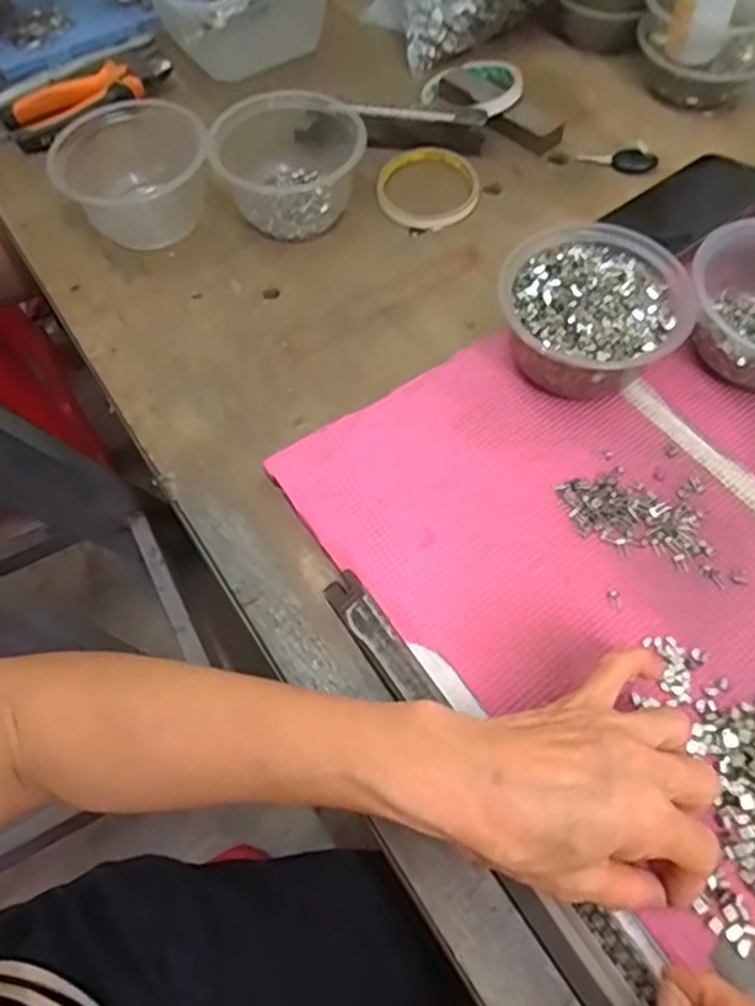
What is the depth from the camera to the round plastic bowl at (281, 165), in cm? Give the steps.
Opposite edges: (207, 152), (364, 152)
Actual size across the line of sight ≈ 12.3 cm
Size in the image = 364 - 207 = 157 px
Focal length ≈ 710 px
Distance = focal length · actual size / size in the image = 710 · 12.3 / 157 = 55.6 cm
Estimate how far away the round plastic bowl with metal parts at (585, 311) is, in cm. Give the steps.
Opposite edges: (498, 301), (697, 301)
Actual size across the line of sight ≈ 12.9 cm
Size in the image = 697 - 498 = 199 px
Distance = focal length · actual size / size in the image = 710 · 12.9 / 199 = 46.0 cm
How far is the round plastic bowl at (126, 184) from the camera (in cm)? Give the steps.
Opposite edges: (46, 172), (203, 172)
Actual size across the line of sight ≈ 12.1 cm
Size in the image = 203 - 46 = 157 px
Distance = focal length · actual size / size in the image = 710 · 12.1 / 157 = 54.7 cm
